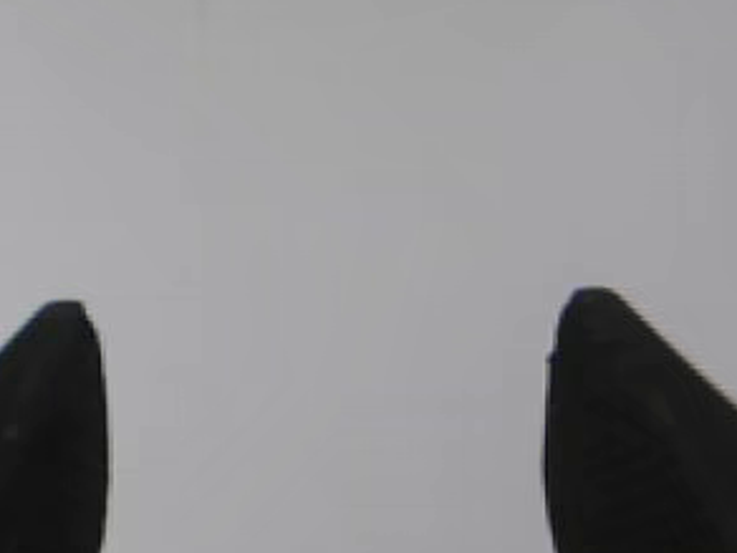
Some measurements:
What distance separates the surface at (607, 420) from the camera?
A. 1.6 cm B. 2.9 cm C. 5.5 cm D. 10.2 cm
D
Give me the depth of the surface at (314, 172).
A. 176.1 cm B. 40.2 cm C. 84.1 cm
B
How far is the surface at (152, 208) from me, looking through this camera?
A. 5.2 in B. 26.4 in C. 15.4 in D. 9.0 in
C
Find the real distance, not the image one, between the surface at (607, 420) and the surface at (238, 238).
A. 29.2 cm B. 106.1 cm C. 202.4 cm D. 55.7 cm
A
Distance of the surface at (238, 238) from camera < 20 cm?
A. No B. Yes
A
